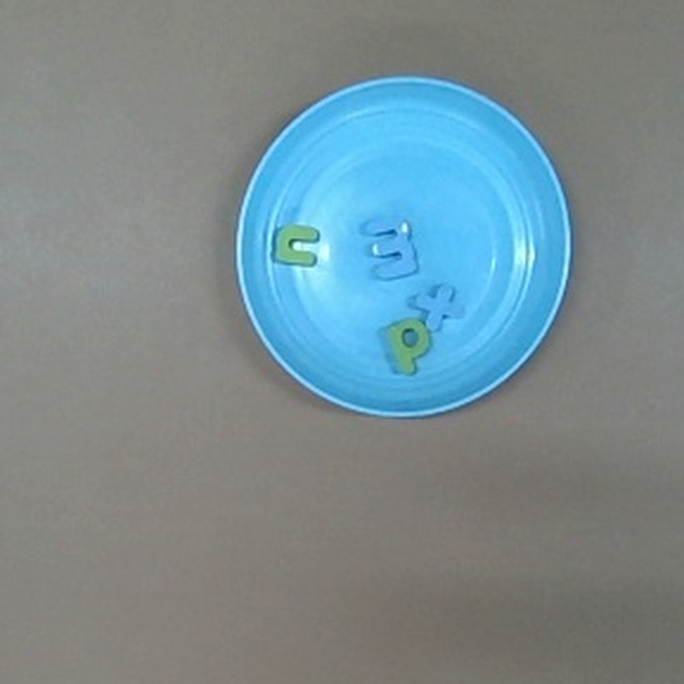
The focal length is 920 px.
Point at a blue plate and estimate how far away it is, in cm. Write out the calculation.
Position in the image: (403, 221)
Edge pixels: (404, 79), (404, 415)
Span in pixels = 415 - 79 = 336 px
Real span ≈ 19.8 cm
Distance from the camera = focal length × real span / span in pixels = 920 × 19.8 / 336 = 54.2 cm
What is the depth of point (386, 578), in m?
0.607
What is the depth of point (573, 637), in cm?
60.9
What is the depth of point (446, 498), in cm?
59.7
